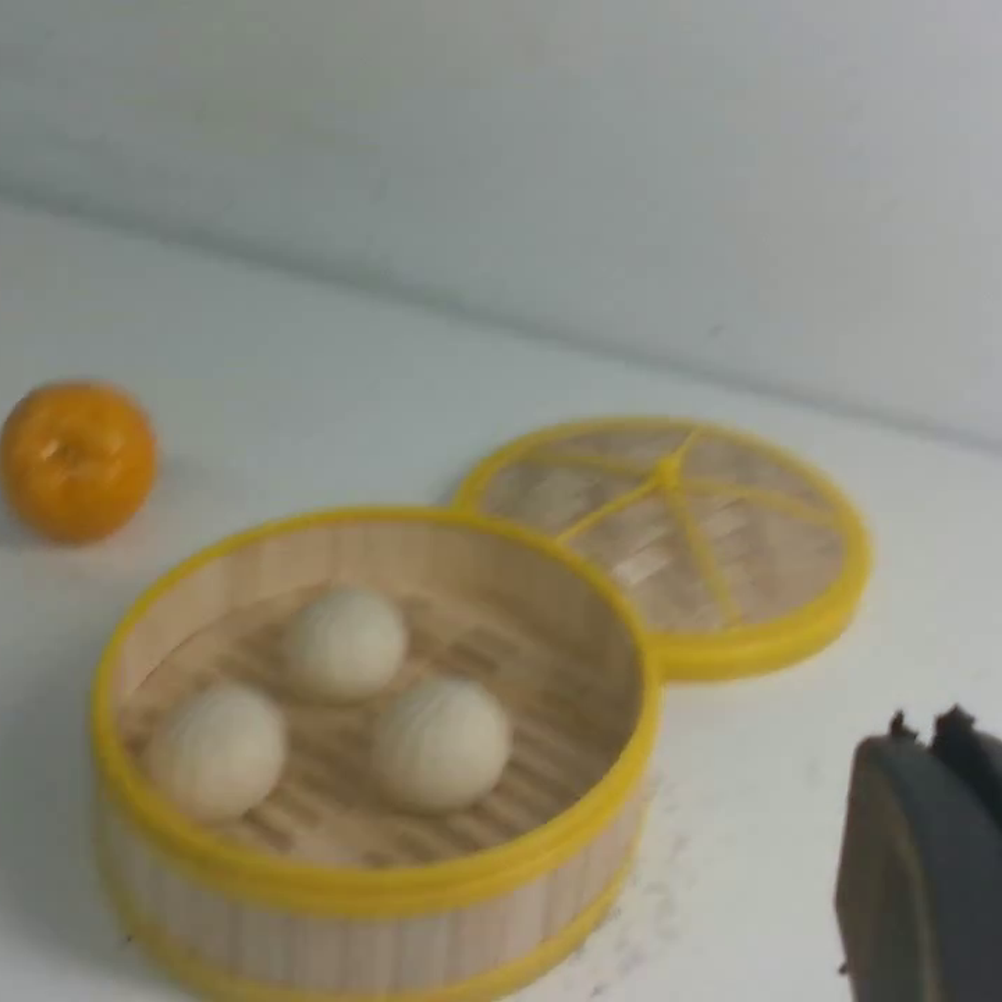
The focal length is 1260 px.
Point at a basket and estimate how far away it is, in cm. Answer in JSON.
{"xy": [348, 884], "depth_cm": 39.4}
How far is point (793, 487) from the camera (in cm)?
67.6
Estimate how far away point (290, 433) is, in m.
0.790
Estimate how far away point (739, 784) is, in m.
0.532
